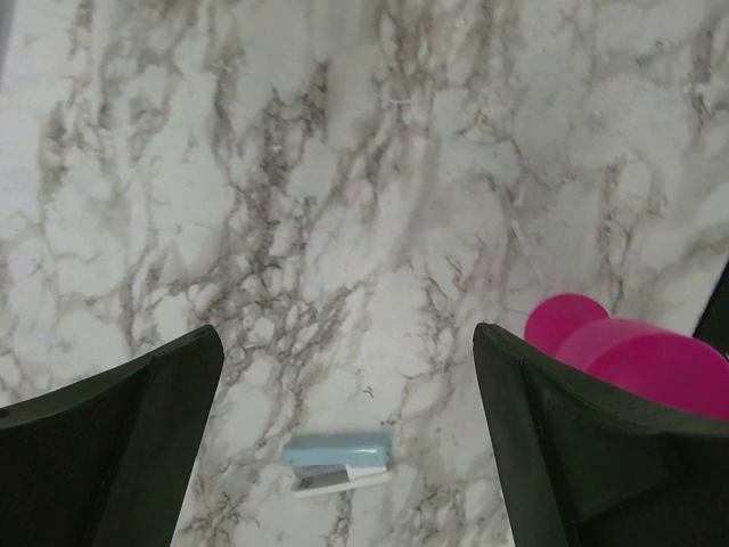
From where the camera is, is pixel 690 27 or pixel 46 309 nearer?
pixel 690 27

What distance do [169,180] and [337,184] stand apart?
17.0 centimetres

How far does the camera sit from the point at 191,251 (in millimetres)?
440

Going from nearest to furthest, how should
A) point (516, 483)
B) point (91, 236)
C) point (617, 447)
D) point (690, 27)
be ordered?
point (617, 447), point (516, 483), point (690, 27), point (91, 236)

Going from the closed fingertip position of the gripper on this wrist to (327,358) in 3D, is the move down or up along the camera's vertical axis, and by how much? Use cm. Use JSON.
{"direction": "down", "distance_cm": 5.7}

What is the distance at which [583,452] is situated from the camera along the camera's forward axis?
0.077 metres

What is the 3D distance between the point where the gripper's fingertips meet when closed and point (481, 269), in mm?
272

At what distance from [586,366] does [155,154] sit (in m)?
0.416

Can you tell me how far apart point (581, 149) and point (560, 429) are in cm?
34.9

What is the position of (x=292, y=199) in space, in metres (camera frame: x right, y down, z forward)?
(-0.072, -0.074, 0.418)

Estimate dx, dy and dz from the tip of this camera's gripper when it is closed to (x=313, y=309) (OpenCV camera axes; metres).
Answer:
(-0.045, 0.010, 0.277)

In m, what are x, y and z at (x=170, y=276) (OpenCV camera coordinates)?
(-0.199, -0.003, 0.446)

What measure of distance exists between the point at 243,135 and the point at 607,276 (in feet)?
1.154

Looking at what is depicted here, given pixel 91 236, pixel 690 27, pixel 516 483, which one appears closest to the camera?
pixel 516 483

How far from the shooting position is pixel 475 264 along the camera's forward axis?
398mm

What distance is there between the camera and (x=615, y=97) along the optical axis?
1.196ft

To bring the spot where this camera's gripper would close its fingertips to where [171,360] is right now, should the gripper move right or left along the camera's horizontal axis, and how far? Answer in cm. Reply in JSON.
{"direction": "left", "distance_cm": 4.2}

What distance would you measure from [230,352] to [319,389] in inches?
3.80

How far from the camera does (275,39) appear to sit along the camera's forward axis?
1.324 ft

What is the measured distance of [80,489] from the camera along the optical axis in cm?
7.6

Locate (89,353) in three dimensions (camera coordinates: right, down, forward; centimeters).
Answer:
(-29.8, 7.9, 47.2)

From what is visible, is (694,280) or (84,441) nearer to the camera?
(84,441)

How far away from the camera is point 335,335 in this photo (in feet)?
1.396

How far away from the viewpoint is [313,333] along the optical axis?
429mm

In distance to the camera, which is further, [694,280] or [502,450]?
[694,280]

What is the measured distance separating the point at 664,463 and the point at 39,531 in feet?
0.297

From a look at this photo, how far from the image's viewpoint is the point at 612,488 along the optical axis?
0.068 meters
